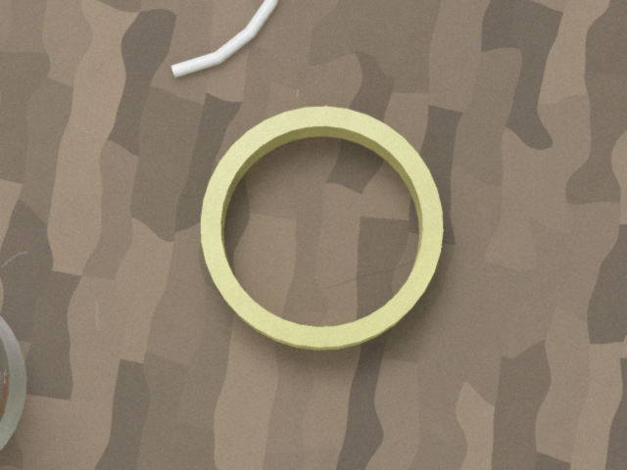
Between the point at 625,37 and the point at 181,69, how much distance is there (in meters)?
0.17

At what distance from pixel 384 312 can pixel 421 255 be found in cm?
2.6

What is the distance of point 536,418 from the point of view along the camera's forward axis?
2.297 feet

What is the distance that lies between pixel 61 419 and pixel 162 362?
0.04 metres

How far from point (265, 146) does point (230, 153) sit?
1.5cm

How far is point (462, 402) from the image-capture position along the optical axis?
2.299 feet

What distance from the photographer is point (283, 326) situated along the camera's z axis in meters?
0.68

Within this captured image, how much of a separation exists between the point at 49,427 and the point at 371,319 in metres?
0.13

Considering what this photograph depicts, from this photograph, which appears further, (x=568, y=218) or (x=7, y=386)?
(x=568, y=218)

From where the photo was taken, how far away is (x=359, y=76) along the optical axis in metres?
0.71

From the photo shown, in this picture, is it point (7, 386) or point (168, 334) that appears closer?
point (7, 386)

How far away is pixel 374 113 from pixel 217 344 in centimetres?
10.9

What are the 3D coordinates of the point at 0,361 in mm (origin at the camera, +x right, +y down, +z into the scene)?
(-111, 45, 647)

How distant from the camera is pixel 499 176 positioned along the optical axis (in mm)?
710

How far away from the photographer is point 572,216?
709 mm

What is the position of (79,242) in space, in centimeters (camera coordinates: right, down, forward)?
(-9.1, 0.3, 70.8)

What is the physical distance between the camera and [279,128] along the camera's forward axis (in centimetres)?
68.8

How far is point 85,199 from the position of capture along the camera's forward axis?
2.328ft

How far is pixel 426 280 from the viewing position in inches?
26.84

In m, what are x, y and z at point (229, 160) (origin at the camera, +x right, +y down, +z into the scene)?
(-0.032, -0.028, 0.687)

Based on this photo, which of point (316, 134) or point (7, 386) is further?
point (316, 134)
